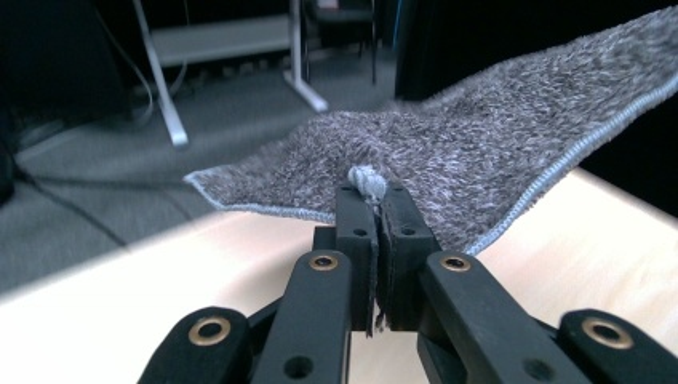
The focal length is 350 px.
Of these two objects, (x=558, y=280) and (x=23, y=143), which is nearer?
(x=558, y=280)

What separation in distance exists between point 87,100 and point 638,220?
1.850 meters

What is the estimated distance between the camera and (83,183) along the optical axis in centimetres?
138.4

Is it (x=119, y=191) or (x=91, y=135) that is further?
(x=91, y=135)

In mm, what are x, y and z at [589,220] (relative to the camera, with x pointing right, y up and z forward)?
(325, -36, 447)

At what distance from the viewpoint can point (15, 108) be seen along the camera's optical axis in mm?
1421

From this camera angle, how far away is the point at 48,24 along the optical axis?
1258mm

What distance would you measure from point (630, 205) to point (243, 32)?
70.45 inches

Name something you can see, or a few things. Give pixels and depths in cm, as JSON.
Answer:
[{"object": "cloth", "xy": [480, 152], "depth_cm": 17.7}]

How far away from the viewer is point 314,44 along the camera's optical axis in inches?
91.06

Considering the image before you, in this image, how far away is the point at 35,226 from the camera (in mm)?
1205

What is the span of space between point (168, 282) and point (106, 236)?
3.468 ft

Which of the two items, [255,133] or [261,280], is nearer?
[261,280]

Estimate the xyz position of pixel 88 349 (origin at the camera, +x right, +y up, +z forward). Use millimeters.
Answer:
(-216, -135, 296)

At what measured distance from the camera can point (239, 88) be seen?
6.798 feet

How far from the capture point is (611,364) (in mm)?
50

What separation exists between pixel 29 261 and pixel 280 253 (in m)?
1.180

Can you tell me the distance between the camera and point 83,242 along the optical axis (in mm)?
1168
